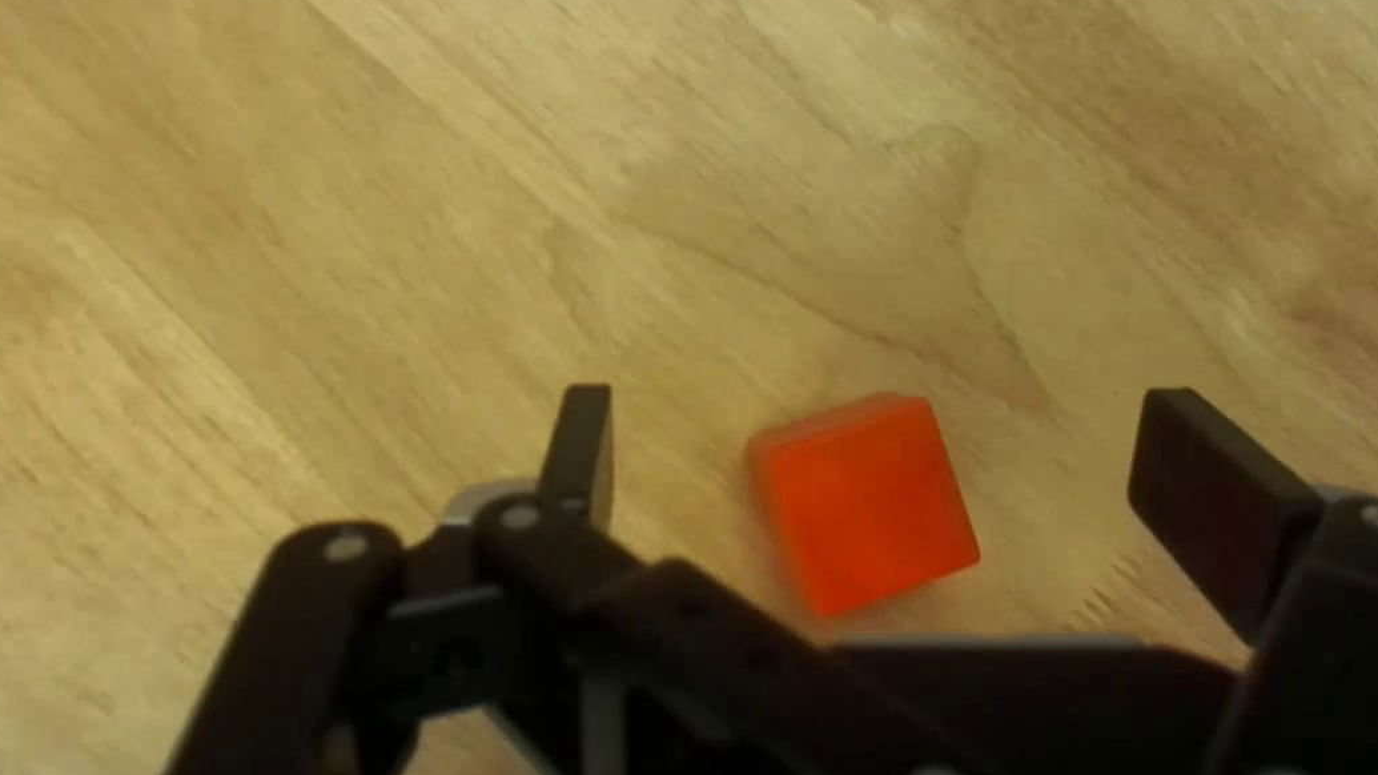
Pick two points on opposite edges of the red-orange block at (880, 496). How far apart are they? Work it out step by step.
Real size ≈ 3.4 cm
Edges: (777, 531), (952, 472)
Size in pixels = √((952 − 777)² + (531 − 472)²) = 185 px
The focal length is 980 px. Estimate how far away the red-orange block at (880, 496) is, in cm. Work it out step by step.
Depth = focal length × real size / size in pixels = 980 × 3.4 / 185 = 18.0 cm
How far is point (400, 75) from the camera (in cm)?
20.4
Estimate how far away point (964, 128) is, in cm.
21.2
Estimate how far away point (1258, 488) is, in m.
0.13
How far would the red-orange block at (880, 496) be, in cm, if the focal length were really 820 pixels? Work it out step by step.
Depth = focal length × real size / size in pixels = 820 × 3.4 / 185 = 15.1 cm
